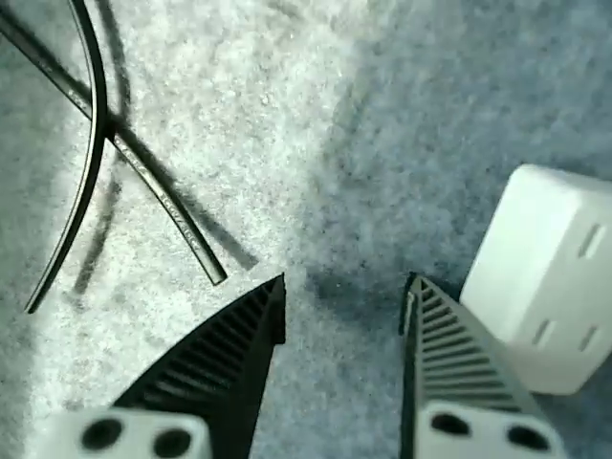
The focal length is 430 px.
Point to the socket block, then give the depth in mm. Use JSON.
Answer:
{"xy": [541, 276], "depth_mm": 87}

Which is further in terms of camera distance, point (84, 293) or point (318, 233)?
point (84, 293)

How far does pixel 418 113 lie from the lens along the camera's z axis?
10.3 centimetres

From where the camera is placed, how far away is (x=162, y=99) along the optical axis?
0.115 m

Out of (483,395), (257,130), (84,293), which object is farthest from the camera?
(84,293)

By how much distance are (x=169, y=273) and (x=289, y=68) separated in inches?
2.72

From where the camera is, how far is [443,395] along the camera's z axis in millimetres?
81

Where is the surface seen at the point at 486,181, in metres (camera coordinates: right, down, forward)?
(0.044, -0.012, 0.104)

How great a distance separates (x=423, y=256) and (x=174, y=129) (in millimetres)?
74

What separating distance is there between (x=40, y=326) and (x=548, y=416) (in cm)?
16.1

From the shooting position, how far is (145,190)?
12.4cm

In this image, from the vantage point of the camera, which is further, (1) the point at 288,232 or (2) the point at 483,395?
(1) the point at 288,232

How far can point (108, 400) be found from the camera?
0.498ft

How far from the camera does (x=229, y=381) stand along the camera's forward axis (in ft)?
0.294

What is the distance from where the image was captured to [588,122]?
3.79 inches

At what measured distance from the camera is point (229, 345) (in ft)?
0.322

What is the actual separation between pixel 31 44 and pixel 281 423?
0.132 m

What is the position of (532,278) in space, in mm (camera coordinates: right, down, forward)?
(46, 10, 88)
